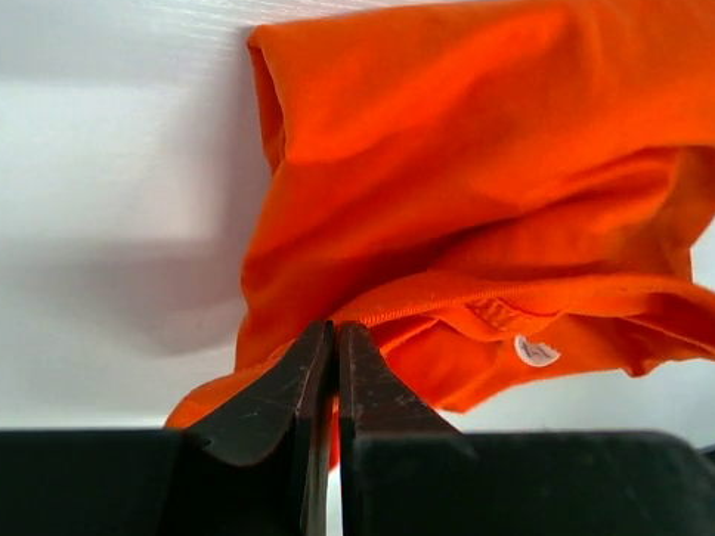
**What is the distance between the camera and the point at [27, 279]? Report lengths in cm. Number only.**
20.3

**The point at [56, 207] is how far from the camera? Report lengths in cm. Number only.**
19.5

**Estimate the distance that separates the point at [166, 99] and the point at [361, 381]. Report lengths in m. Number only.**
0.135

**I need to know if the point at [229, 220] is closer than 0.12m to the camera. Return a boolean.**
false

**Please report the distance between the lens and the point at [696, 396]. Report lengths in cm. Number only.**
45.6

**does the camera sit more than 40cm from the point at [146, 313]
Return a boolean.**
false

